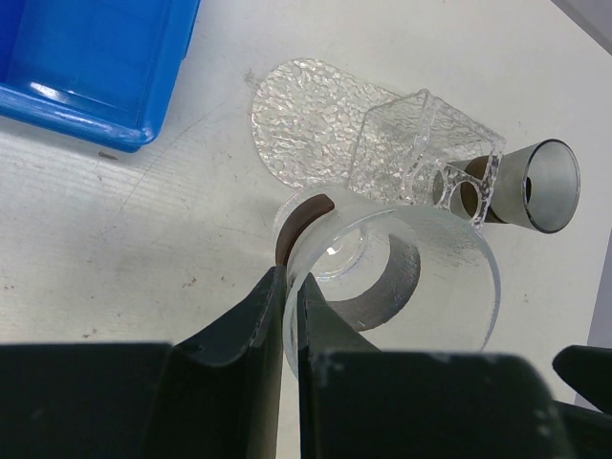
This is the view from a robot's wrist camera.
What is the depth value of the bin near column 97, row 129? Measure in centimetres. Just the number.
19.5
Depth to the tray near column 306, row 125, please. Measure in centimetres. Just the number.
33.8
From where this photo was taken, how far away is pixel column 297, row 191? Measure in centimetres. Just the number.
34.0
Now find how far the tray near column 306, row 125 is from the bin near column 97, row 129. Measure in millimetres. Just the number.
186
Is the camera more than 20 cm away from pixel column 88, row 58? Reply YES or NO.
YES
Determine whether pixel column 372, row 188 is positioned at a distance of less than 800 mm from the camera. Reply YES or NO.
YES
